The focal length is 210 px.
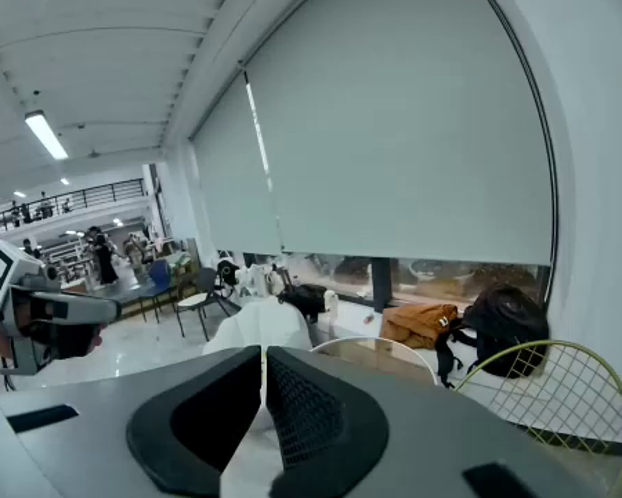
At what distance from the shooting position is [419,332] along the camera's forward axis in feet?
3.152

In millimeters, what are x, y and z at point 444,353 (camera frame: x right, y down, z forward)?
(635, 475, 876)

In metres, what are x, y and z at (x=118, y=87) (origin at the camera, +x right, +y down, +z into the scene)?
(-1.949, -1.761, 1.257)

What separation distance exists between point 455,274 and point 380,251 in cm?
47.7

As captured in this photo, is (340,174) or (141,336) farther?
(141,336)

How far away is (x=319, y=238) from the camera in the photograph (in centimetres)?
148.9

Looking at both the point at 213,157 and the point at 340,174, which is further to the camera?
the point at 213,157

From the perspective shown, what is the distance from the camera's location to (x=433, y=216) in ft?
3.138

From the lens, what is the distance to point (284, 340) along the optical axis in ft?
3.911

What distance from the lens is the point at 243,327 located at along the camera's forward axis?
4.821ft

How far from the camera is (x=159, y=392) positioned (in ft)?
0.172

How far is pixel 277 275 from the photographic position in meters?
1.823

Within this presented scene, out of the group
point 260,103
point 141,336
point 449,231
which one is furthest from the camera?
point 141,336

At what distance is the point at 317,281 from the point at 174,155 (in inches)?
122.88

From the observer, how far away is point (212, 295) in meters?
1.982

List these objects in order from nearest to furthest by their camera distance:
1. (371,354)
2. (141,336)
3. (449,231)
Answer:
1. (449,231)
2. (371,354)
3. (141,336)

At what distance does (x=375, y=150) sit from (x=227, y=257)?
2.439 meters

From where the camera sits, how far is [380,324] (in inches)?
47.64

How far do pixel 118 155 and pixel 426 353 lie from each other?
4748 mm

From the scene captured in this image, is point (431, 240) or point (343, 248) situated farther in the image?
point (343, 248)

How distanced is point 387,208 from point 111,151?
13.900 feet

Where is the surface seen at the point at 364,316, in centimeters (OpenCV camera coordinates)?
(35.6, 43.5, 135.7)

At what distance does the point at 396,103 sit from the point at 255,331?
1.656 m
